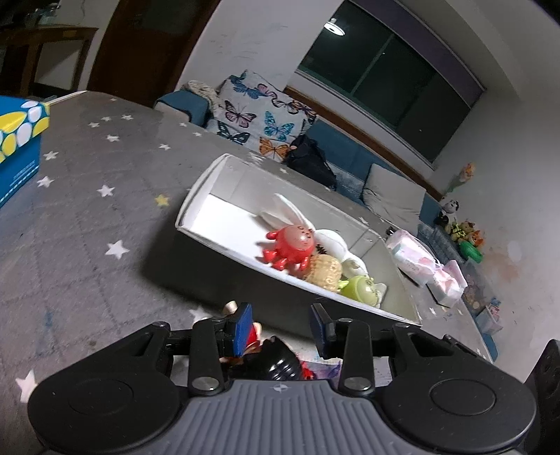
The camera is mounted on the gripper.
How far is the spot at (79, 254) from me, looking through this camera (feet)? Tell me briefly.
It's roughly 0.6ft from the lens.

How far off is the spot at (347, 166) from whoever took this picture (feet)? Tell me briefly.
Somewhere near 6.5ft.

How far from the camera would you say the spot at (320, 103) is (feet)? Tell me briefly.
I'd estimate 6.9ft.

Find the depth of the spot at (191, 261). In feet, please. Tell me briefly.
About 0.7ft from the camera.

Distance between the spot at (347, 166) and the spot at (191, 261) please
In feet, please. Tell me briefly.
About 6.5ft apart.

